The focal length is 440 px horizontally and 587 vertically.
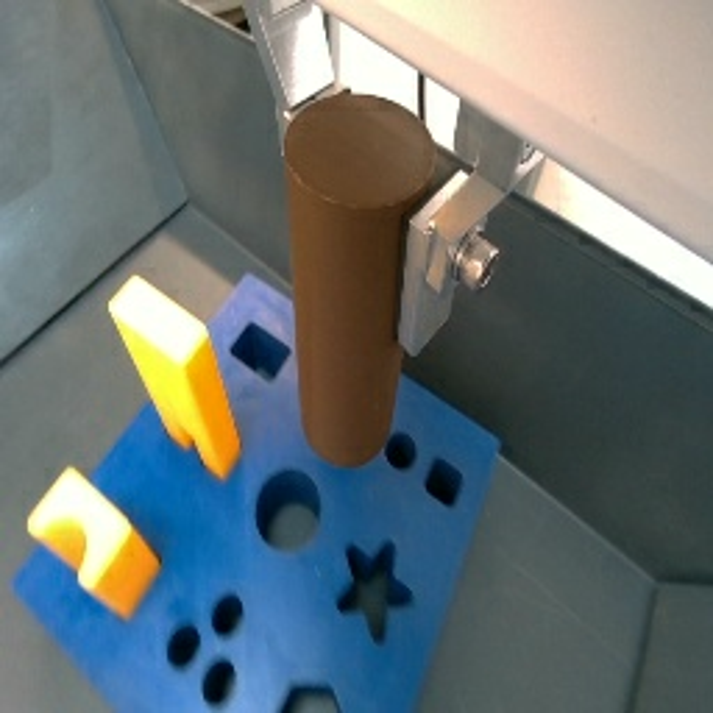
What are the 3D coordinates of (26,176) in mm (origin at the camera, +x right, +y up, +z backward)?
(-298, 125, -398)

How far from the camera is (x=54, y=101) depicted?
41.3cm

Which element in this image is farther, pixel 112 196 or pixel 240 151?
pixel 112 196

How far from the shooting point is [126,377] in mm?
383

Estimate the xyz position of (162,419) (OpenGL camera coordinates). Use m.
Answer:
(-0.126, -0.032, -0.294)

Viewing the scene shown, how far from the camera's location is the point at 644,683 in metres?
0.28

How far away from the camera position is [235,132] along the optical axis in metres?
0.40

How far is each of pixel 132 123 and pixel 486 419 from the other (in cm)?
41.8

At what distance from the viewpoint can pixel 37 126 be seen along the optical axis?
1.330ft

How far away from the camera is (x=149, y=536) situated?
274mm

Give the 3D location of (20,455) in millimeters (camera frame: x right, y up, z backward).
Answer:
(-265, -60, -347)

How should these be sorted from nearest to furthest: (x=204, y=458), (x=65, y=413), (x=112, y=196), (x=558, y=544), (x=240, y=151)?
(x=204, y=458) < (x=558, y=544) < (x=65, y=413) < (x=240, y=151) < (x=112, y=196)

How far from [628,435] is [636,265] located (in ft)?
0.30

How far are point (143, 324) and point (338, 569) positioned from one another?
0.16 meters

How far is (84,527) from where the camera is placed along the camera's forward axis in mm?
225

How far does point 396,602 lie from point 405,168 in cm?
23.6

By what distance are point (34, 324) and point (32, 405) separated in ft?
0.21

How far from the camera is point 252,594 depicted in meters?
0.26

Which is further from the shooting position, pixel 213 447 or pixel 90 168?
pixel 90 168

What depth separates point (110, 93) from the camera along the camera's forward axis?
0.44m

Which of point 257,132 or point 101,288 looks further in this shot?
point 101,288

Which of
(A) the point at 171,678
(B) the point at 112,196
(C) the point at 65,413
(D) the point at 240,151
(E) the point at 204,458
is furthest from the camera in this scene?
(B) the point at 112,196

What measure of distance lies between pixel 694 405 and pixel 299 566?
0.25 m
